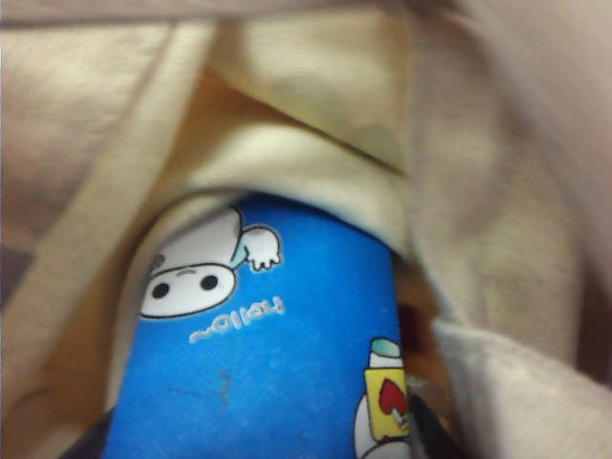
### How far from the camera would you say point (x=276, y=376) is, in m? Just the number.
0.089

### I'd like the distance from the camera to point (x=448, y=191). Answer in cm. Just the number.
11.9

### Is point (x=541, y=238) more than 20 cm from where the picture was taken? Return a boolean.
false

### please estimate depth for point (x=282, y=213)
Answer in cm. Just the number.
11.3

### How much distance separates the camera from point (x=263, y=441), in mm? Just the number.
82

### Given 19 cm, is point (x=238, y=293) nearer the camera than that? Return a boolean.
true

